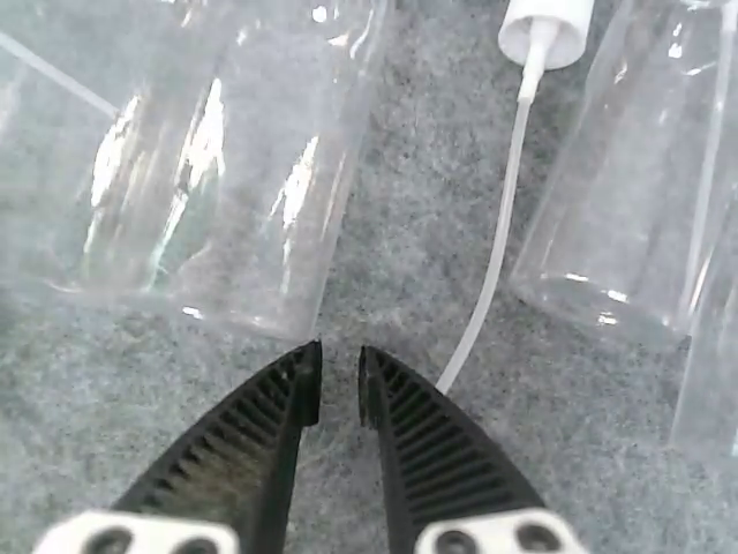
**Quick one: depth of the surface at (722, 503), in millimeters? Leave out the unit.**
152

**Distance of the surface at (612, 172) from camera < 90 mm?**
no

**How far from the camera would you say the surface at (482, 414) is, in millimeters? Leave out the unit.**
143

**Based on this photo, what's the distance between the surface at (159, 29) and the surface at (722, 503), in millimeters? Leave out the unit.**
209

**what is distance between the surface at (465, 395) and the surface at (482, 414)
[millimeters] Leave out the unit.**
7

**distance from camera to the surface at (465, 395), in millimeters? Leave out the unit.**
143

